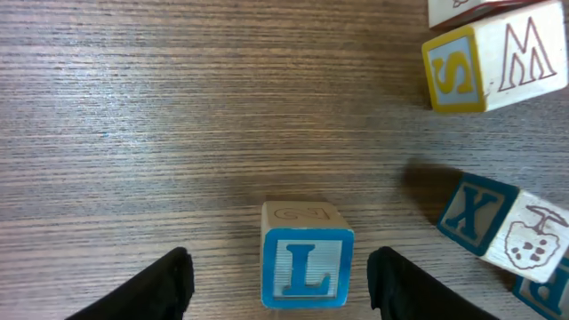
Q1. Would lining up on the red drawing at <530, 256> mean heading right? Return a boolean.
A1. True

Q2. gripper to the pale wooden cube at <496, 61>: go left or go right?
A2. Right.

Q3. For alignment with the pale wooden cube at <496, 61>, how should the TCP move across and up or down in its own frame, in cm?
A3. Right by 7.0 cm and up by 6.0 cm.

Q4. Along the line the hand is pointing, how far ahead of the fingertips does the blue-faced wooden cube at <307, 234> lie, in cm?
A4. About 0.6 cm.

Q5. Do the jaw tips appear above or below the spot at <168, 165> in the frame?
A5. Below.

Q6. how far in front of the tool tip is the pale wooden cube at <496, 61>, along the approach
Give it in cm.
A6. About 2.8 cm.

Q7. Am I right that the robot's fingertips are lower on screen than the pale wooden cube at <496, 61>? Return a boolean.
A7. True.

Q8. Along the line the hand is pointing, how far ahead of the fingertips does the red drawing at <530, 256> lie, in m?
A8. About 0.011 m.

